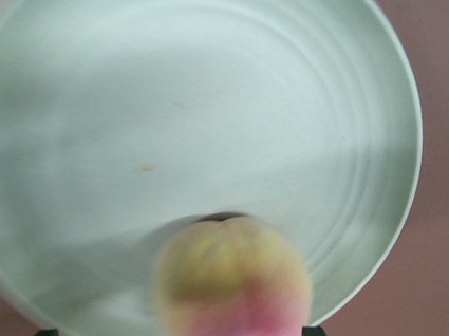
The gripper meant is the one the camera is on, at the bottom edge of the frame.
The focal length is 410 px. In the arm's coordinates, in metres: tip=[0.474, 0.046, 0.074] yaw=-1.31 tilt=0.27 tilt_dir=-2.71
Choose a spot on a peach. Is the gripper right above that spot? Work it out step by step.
Peach: at (231, 296)
Where the gripper would land: (181, 294)
Gap right in the picture ≈ 0.022 m
Gap up in the picture ≈ 0.002 m
Picture right, in the arm's axes = (cos(yaw), sin(yaw)) = (cos(-1.31), sin(-1.31)) = (0.258, -0.966)
Picture up, in the arm's axes = (-sin(yaw), cos(yaw)) = (0.966, 0.258)
Move = gap right * picture right + gap up * picture up = 0.022 * (0.258, -0.966) + 0.002 * (0.966, 0.258) = (0.008, -0.021) m
Goal = tip + move = (0.474, 0.046) + (0.008, -0.021) = (0.482, 0.025) m
Length of the move = sqrt(0.008^2 + (-0.021)^2) = 0.022 m
Lined up (within 0.02 m)? 0.022 >= 0.02, so no
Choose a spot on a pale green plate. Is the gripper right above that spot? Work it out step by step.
Pale green plate: at (132, 91)
Where the gripper would land: (181, 294)
Gap right in the picture ≈ -0.020 m
Gap up in the picture ≈ 0.086 m
Picture right, in the arm's axes = (cos(yaw), sin(yaw)) = (cos(-1.31), sin(-1.31)) = (0.258, -0.966)
Picture up, in the arm's axes = (-sin(yaw), cos(yaw)) = (0.966, 0.258)
Move = gap right * picture right + gap up * picture up = -0.020 * (0.258, -0.966) + 0.086 * (0.966, 0.258) = (0.078, 0.042) m
Goal = tip + move = (0.474, 0.046) + (0.078, 0.042) = (0.552, 0.088) m
Length of the move = sqrt(0.078^2 + 0.042^2) = 0.089 m
Lined up (within 0.02 m)? 0.089 >= 0.02, so no
